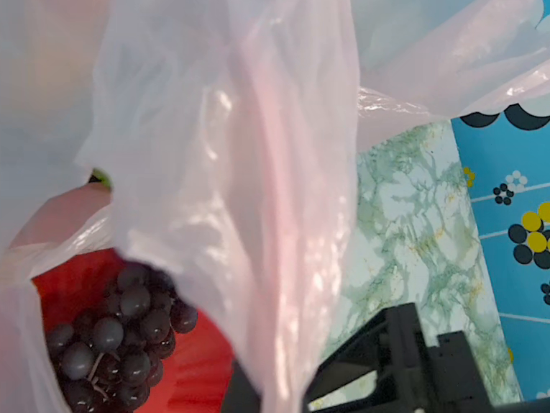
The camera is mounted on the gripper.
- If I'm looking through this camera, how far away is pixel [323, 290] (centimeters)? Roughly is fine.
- 9 cm
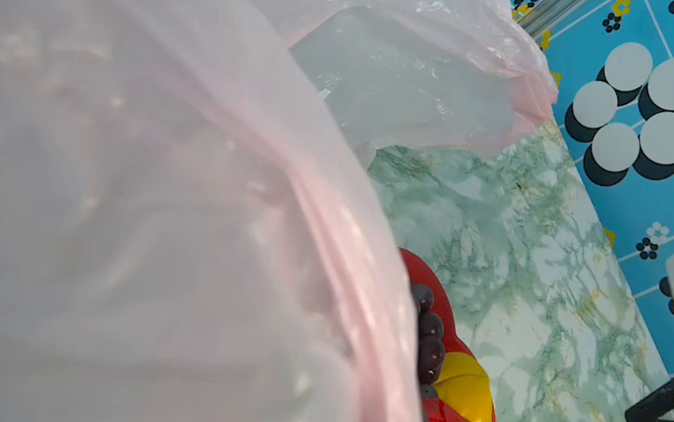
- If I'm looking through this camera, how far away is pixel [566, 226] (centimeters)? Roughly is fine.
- 70 cm
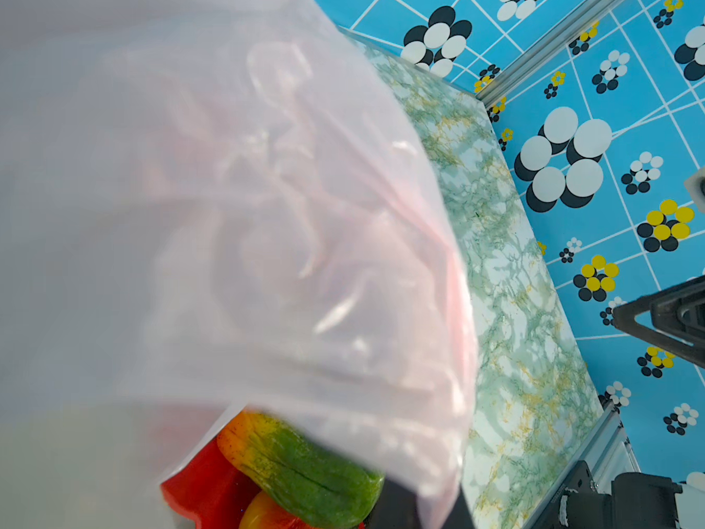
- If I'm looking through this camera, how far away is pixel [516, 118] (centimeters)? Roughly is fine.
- 81 cm
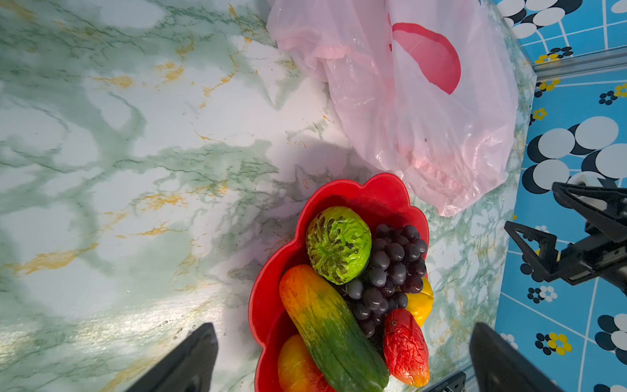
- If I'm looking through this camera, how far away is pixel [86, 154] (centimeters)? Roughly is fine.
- 19 cm
